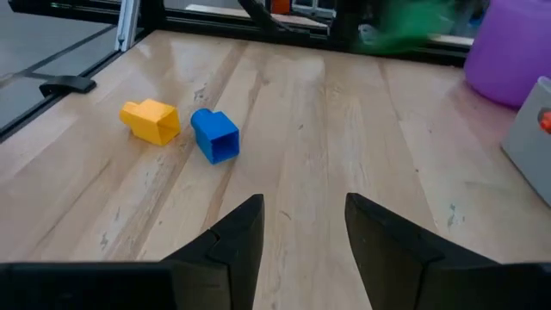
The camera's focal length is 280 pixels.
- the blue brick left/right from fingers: 7 cm left.
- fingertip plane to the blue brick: 16 cm.
